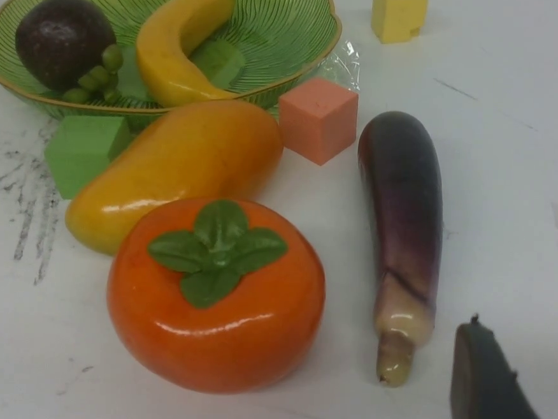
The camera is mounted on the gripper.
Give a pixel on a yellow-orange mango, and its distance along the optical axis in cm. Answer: (178,171), 28 cm
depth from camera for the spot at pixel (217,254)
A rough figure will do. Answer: 22 cm
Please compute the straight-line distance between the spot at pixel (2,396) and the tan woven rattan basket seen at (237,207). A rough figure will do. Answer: tan woven rattan basket not visible
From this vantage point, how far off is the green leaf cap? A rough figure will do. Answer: 21 cm
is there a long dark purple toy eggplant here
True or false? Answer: true
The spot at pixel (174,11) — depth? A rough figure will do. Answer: 45 cm
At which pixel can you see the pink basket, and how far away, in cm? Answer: not found
